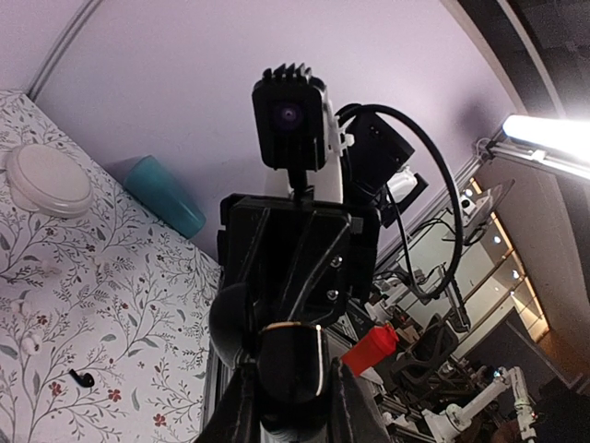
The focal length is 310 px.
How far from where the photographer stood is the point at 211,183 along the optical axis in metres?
0.746

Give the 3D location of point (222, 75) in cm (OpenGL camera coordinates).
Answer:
(-16.1, 32.8, -66.4)

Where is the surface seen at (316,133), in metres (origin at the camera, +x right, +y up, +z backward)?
(0.012, 0.042, -0.154)

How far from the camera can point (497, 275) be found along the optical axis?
174.19 inches

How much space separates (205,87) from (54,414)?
0.679 m

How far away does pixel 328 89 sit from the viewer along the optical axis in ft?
2.308

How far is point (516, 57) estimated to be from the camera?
1798 mm

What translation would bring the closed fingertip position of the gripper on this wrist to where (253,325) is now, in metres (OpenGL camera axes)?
(-0.016, 0.008, -0.029)

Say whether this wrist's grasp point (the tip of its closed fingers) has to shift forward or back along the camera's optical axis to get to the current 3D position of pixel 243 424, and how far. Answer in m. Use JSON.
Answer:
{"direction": "back", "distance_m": 0.029}

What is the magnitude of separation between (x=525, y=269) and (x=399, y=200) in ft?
16.650

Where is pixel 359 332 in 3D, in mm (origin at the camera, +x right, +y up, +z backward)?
(263, -454, -1168)

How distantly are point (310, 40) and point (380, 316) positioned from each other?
3.988ft

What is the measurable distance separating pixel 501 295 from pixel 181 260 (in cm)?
536.7

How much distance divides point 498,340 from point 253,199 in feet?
12.191

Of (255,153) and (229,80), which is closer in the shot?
(229,80)

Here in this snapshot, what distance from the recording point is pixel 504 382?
30.61 inches

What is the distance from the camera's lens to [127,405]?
0.285 meters

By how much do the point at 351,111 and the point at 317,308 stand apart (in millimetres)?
153

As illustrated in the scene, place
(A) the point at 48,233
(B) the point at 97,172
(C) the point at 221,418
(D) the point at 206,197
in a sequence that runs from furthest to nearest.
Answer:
(D) the point at 206,197, (B) the point at 97,172, (A) the point at 48,233, (C) the point at 221,418

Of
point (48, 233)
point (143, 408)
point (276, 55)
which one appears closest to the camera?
point (143, 408)

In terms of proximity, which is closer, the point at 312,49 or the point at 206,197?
the point at 312,49

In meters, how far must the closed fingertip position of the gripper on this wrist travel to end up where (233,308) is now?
0.040

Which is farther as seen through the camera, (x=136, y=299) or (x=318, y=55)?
(x=318, y=55)

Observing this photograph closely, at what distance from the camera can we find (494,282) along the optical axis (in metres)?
4.428

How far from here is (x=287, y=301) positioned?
0.128 metres

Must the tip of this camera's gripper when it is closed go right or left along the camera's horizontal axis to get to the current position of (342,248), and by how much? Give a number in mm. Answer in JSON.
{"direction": "right", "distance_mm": 25}

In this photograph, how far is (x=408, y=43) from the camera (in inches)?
26.86
